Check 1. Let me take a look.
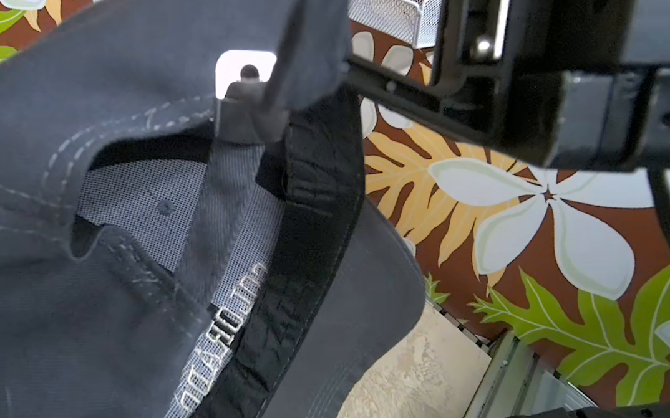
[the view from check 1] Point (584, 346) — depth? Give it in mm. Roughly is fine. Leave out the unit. 605
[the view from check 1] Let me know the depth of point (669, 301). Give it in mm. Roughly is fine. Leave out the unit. 542
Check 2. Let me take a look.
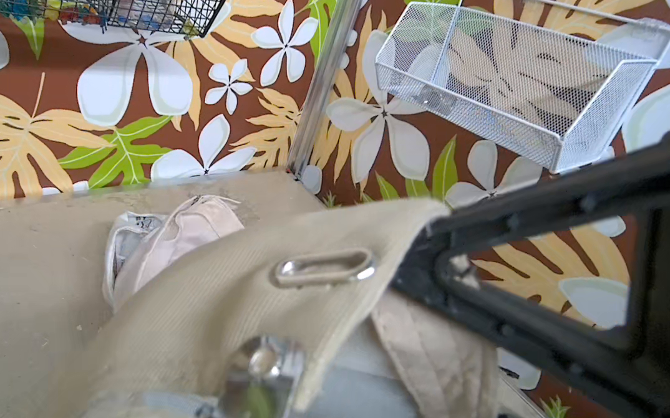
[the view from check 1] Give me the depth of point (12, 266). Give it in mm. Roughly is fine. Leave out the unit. 84
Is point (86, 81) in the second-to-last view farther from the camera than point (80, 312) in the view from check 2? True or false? false
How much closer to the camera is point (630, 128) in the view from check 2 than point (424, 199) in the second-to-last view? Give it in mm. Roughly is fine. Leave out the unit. 111
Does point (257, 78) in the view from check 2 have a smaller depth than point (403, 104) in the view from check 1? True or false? false
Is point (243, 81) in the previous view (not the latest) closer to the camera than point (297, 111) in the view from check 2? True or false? true
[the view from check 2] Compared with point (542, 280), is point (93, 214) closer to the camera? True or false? true
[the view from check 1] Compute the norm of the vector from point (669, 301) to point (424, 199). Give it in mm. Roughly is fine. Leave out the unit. 292
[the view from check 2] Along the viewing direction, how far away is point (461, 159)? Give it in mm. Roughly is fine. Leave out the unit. 706
